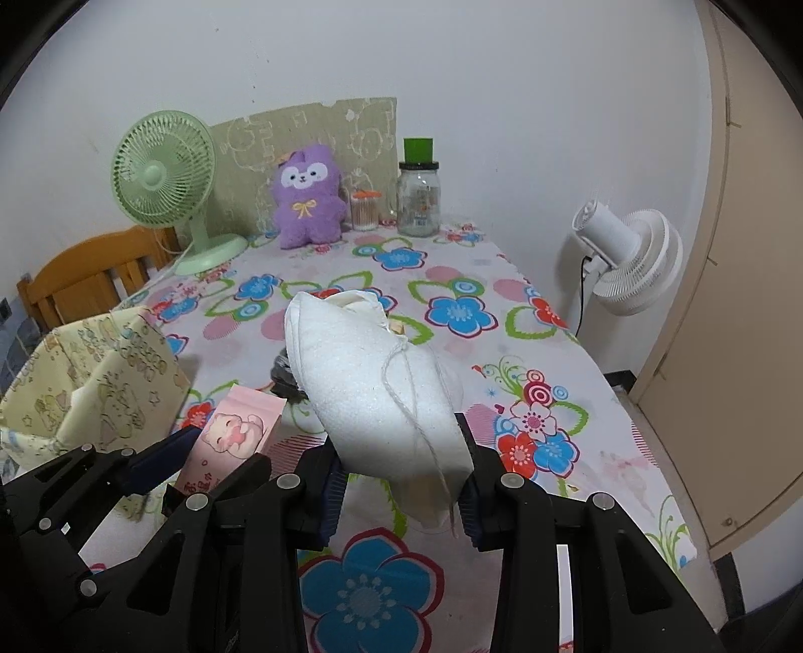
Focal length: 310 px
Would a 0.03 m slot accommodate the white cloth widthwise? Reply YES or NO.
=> NO
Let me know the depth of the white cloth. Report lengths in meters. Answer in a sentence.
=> The white cloth is at a depth of 0.10 m.
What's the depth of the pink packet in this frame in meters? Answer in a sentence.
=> The range from the camera to the pink packet is 0.15 m.
